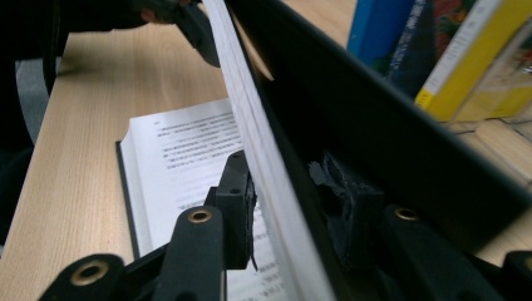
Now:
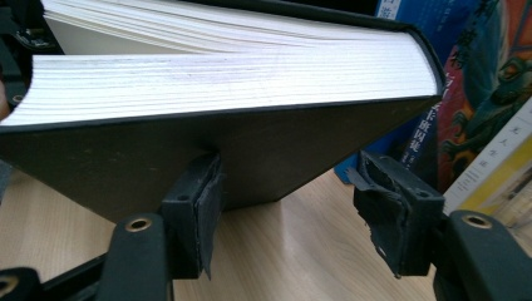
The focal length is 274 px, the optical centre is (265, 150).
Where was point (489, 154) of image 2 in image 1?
[477, 13]
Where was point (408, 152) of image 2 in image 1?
[404, 32]
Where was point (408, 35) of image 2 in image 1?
out of view
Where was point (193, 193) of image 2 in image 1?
on the gripper
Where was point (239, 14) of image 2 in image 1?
out of view
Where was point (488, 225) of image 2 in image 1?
on the gripper
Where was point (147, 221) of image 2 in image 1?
on the gripper
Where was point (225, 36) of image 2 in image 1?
out of view
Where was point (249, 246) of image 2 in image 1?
hidden
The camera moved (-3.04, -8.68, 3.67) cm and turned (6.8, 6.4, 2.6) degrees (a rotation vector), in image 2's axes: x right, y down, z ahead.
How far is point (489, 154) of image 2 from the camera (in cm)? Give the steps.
In image 1: (477, 13)
Lens distortion: small
Without the rotation = (477, 13) rotated by (-6.8, -6.4, -2.6) degrees = (418, 52)
Shift in y = 52 - 154 = -102 px
Pixels from centre = 52 - 150 = -98 px
Depth = (focal length × move down - pixels from centre × move ahead) / shift = (274 × (-8.68) - (-98) × 3.67) / (-102) = (-2378.32 - (-359.66)) / (-102) = -2018.66 / (-102) = 19.8 cm
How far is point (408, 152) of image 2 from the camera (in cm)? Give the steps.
In image 1: (404, 32)
Lens distortion: small
Without the rotation = (404, 32) rotated by (-6.8, -6.4, -2.6) degrees = (358, 68)
Shift in y = 68 - 152 = -84 px
Pixels from centre = 68 - 150 = -82 px
Depth = (focal length × move down - pixels from centre × move ahead) / shift = (274 × (-8.68) - (-82) × 3.67) / (-84) = (-2378.32 - (-300.94)) / (-84) = -2077.38 / (-84) = 24.7 cm
